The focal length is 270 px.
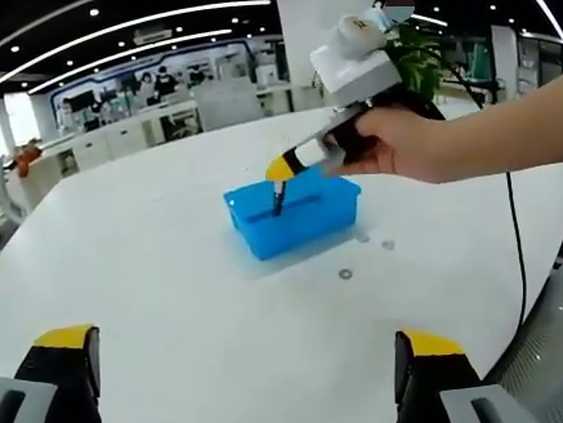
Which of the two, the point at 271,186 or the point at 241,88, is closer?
the point at 271,186

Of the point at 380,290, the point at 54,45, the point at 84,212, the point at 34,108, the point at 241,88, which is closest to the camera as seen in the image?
the point at 380,290

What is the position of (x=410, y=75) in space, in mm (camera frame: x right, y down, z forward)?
(353, -351, 600)

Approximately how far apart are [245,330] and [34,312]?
1.057 ft

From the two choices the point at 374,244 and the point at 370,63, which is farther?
the point at 374,244

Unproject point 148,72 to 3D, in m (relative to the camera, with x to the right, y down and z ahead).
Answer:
(-2.459, -2.633, 4.215)

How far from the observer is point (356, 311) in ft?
0.825

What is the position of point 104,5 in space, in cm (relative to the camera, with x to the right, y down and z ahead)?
(-245.3, -298.3, 244.2)

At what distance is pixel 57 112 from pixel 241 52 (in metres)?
4.080

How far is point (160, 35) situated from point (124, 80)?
113.6cm

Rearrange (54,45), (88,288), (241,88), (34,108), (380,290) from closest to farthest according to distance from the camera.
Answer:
(380,290), (88,288), (241,88), (54,45), (34,108)

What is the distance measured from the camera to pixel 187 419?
6.38 inches

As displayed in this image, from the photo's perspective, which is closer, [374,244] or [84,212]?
[374,244]

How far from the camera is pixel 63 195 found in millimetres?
684

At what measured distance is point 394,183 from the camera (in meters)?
0.476

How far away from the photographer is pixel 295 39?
306.4 cm

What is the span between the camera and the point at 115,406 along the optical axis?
0.532 feet

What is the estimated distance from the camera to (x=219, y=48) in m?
4.537

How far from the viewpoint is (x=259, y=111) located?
1775 millimetres

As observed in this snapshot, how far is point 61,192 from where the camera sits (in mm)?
717

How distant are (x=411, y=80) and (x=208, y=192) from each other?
1.961ft

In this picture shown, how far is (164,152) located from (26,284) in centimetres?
69.5

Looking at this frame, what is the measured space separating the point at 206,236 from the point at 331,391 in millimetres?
287
